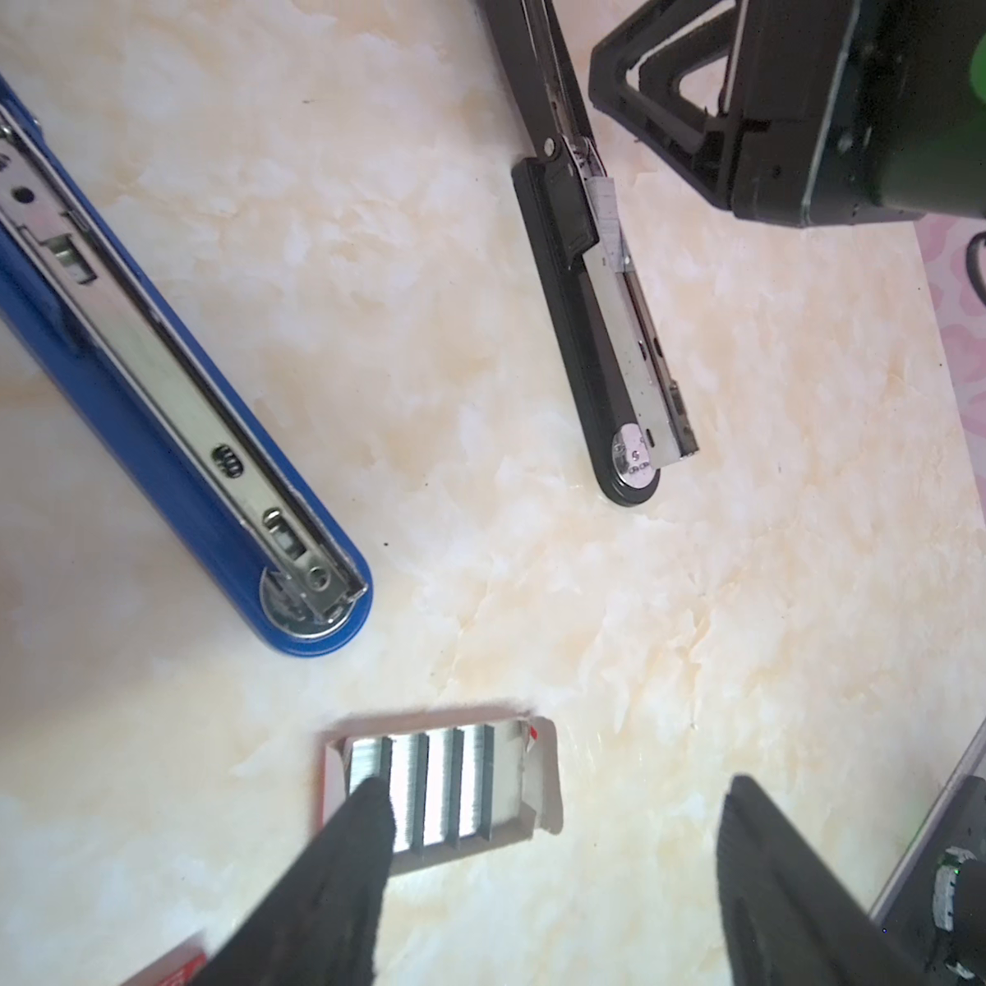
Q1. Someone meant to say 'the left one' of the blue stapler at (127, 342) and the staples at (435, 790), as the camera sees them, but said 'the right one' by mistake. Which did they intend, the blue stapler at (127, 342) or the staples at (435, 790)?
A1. The blue stapler

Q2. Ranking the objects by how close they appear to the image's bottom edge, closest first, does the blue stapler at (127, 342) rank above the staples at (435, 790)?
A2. No

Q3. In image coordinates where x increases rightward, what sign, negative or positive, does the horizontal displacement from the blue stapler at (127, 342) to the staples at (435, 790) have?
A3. Positive

